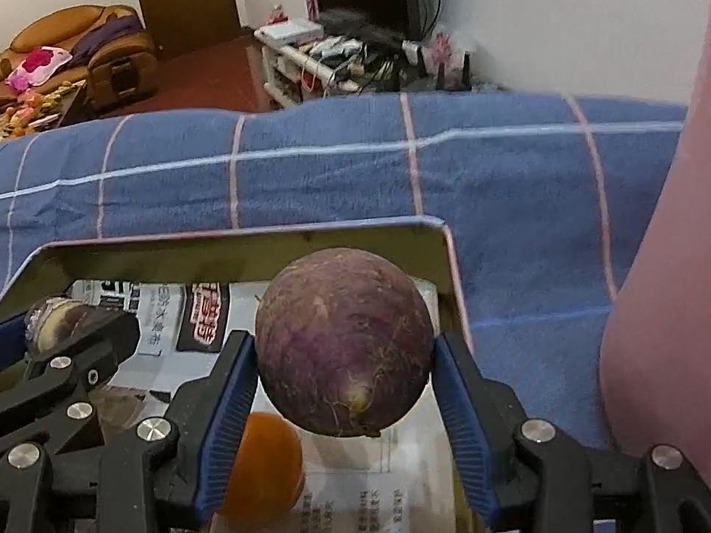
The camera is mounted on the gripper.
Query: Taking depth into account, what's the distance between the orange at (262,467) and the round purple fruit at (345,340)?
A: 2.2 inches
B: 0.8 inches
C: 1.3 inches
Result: A
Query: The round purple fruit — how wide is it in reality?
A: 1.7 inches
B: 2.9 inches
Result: A
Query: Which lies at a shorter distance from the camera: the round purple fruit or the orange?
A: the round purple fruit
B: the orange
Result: A
